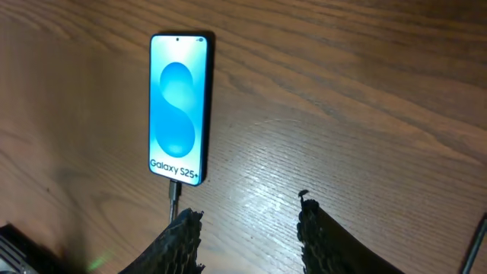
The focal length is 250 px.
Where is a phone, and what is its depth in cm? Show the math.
Location: (181, 49)
Endpoints: (179, 181), (182, 32)
Apparent size = sqrt((182 - 179)**2 + (181 - 32)**2) = 149 px
Actual size ~ 15.8 cm
Distance from the camera = focal length * actual size / apparent size = 250 * 15.8 / 149 = 26.5 cm
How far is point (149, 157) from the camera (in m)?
0.291
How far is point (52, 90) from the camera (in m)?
0.355
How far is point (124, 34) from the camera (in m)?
0.285
